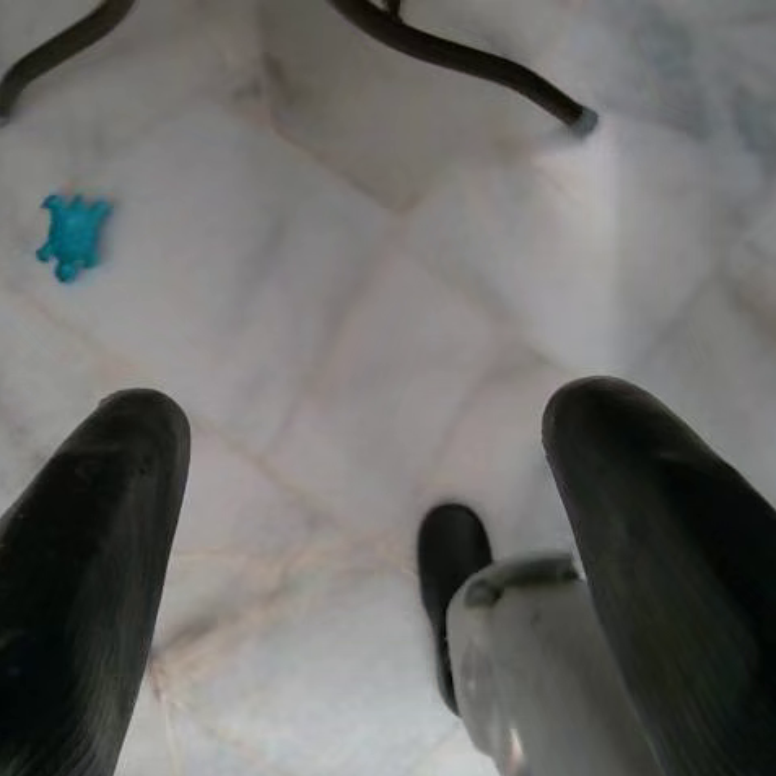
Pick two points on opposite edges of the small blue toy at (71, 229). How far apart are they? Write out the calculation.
Real size ≈ 9.0 cm
Edges: (61, 282), (79, 196)
Size in the image = √((79 − 61)² + (282 − 196)²) = 88 px
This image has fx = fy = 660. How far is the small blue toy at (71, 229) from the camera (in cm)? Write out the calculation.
Distance from the camera = focal length × real size / size in the image = 660 × 9.0 / 88 = 67.5 cm
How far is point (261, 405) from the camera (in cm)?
65.3
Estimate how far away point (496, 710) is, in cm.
25.0
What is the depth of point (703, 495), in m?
0.07
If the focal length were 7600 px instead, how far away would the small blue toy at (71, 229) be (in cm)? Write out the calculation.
Distance from the camera = focal length × real size / size in the image = 7600 × 9.0 / 88 = 777.3 cm
